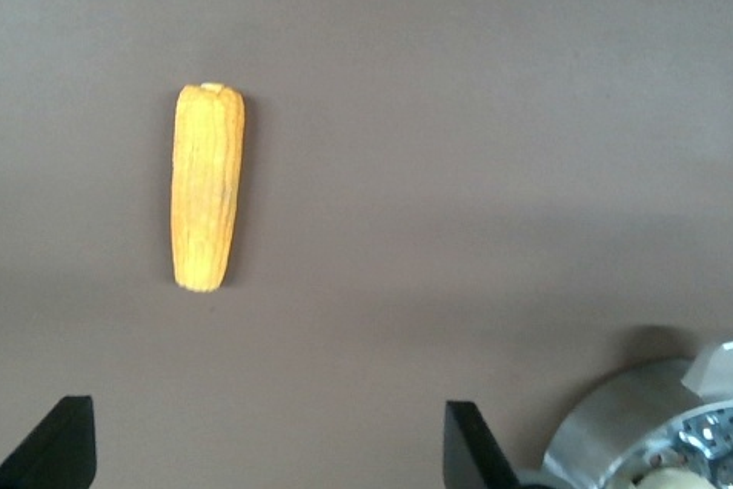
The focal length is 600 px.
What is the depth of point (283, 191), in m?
0.477
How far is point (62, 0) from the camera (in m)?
0.448
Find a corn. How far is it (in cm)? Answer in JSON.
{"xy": [209, 119], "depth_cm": 42.1}
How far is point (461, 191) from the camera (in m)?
0.482
